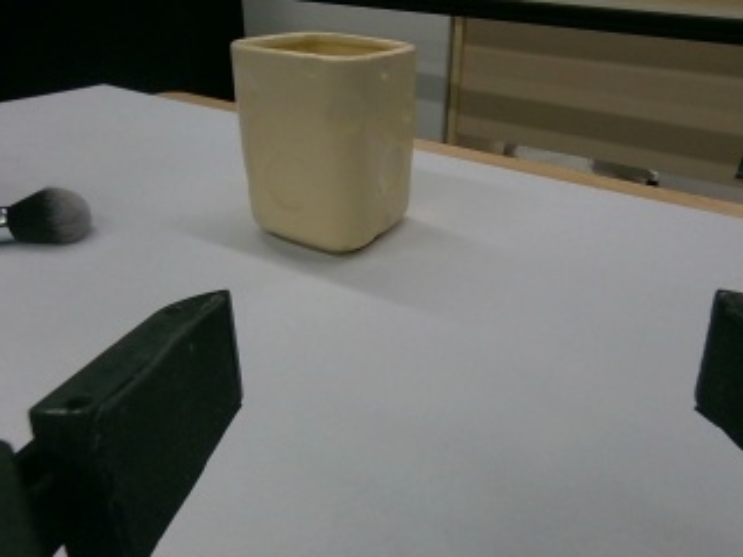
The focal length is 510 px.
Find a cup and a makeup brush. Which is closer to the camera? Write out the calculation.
Cup: pixel (323, 84), depth ≈ 23.9 cm
Makeup brush: pixel (47, 219), depth ≈ 28.2 cm
Depths: 23.9 < 28.2
Closer to the camera: cup
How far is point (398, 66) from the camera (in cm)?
26.7
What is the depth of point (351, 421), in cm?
19.1
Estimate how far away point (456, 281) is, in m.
0.280
